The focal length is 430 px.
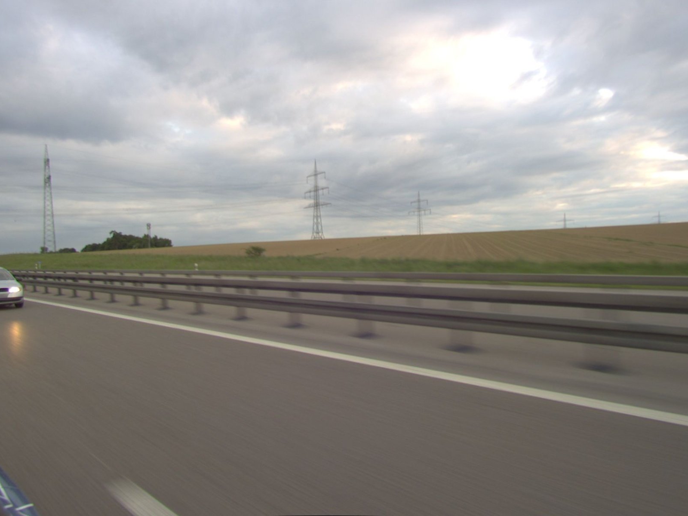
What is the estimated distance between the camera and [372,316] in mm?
7758

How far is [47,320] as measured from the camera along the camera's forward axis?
35.9ft

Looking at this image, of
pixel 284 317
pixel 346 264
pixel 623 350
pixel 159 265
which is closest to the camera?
pixel 623 350

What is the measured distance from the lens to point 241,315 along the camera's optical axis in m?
11.6

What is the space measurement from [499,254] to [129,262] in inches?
2156

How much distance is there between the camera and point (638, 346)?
17.5 ft

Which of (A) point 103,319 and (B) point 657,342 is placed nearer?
(B) point 657,342

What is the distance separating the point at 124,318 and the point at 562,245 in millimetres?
71838

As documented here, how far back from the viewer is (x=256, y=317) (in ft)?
36.9

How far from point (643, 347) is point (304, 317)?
7.27 metres

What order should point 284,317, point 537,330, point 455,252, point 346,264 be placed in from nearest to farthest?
point 537,330
point 284,317
point 346,264
point 455,252

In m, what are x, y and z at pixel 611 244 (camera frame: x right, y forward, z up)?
(38.62, 63.40, 1.89)

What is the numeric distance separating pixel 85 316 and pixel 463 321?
411 inches

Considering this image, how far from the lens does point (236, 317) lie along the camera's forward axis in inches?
450

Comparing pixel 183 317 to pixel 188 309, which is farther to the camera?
pixel 188 309

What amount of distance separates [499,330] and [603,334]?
128 cm

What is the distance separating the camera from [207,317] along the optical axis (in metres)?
11.6

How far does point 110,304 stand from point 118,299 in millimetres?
1766

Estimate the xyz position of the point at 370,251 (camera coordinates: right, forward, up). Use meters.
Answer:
(4.91, 79.72, 1.18)

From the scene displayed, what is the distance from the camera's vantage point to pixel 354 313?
8.13 m

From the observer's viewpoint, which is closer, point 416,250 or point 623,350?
point 623,350

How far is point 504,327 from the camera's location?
638 cm

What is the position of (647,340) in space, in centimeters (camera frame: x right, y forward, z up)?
(362, 526, -96)
